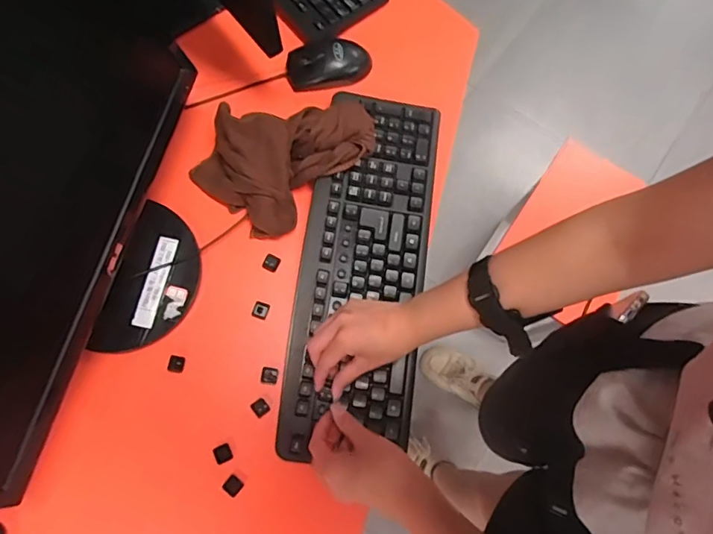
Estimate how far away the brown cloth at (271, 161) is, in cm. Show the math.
Edges: (195, 166), (356, 164)
Actual size ≈ 18.4 cm
Apparent size = √((356 − 195)² + (166 − 164)²) = 161 px
Focal length ≈ 500 px
Depth = focal length × actual size / apparent size = 500 × 18.4 / 161 = 57.1 cm
